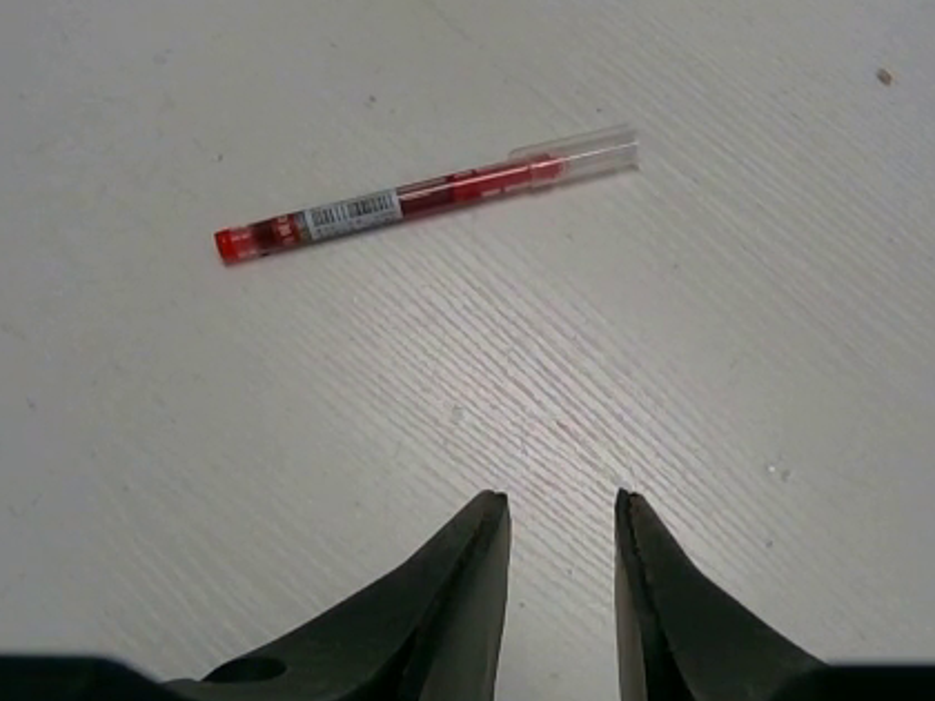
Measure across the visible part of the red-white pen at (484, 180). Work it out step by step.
Physical size ≈ 14.4 cm
Endpoints: (216, 245), (638, 143)
Size in the image = √((638 - 216)² + (245 - 143)²) = 434 px
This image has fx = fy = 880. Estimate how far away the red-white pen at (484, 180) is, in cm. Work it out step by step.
Depth = focal length · physical size / size in the image = 880 · 14.4 / 434 = 29.2 cm
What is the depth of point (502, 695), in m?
0.259
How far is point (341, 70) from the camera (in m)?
0.296
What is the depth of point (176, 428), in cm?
26.4
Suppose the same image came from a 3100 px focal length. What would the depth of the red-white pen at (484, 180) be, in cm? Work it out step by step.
Depth = focal length · physical size / size in the image = 3100 · 14.4 / 434 = 102.9 cm
